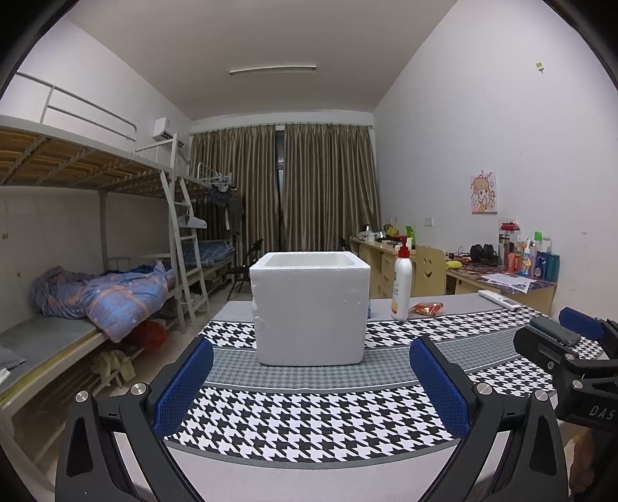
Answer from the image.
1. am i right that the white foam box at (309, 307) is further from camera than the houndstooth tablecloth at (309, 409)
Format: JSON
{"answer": true}
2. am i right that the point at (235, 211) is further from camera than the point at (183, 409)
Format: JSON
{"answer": true}
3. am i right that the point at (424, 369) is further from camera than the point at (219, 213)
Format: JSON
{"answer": false}
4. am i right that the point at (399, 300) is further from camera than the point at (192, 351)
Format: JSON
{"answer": true}
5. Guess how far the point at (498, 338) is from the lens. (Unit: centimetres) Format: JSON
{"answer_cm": 37.7}
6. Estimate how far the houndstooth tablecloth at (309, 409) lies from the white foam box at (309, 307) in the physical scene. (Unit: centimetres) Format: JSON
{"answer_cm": 14.4}
